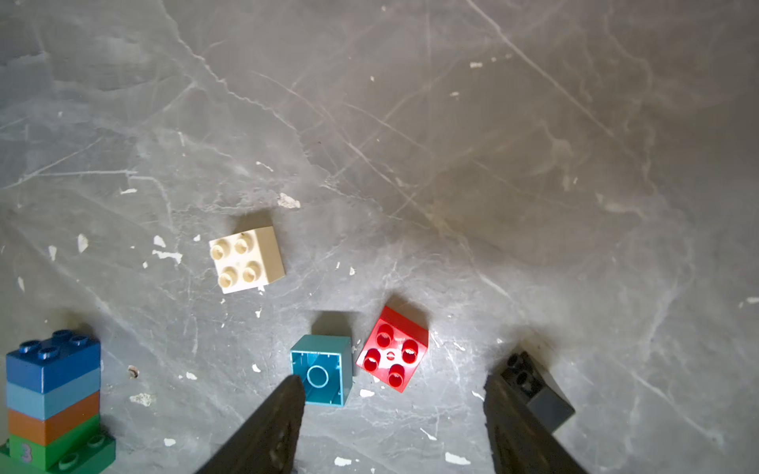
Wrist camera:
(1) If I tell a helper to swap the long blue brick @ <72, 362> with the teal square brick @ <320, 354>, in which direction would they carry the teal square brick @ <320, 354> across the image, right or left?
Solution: left
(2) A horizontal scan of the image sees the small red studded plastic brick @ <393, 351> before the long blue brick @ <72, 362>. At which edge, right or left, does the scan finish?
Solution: left
